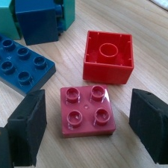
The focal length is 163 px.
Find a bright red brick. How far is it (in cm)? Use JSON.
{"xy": [108, 57], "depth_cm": 10.7}
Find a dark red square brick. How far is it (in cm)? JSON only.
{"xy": [86, 110], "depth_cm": 10.1}
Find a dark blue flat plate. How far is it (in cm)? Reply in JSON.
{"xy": [10, 62], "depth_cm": 11.6}
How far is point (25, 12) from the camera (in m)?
0.118
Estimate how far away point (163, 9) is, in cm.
17.0
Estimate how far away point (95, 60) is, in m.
0.119
